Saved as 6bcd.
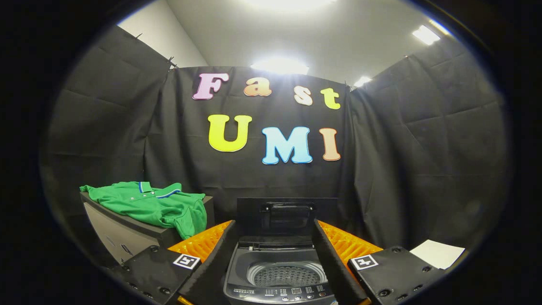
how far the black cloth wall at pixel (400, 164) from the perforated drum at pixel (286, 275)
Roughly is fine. Best guess: 101 cm.
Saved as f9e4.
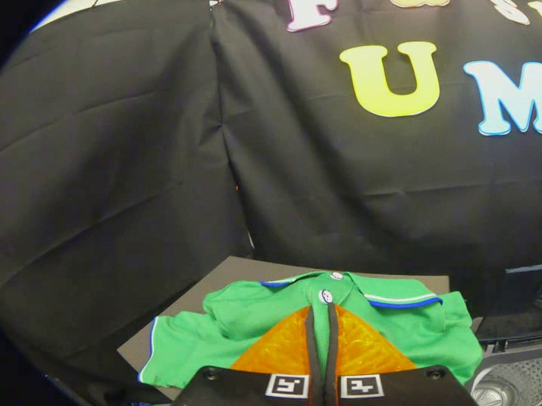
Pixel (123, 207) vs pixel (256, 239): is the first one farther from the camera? No
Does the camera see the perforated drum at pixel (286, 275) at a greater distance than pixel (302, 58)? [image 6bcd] No
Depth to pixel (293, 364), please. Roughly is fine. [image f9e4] I'd say 8 cm.
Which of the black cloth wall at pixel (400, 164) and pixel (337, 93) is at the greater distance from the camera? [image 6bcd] Pixel (337, 93), I'd say.
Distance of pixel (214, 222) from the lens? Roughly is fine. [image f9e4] The depth is 87 cm.
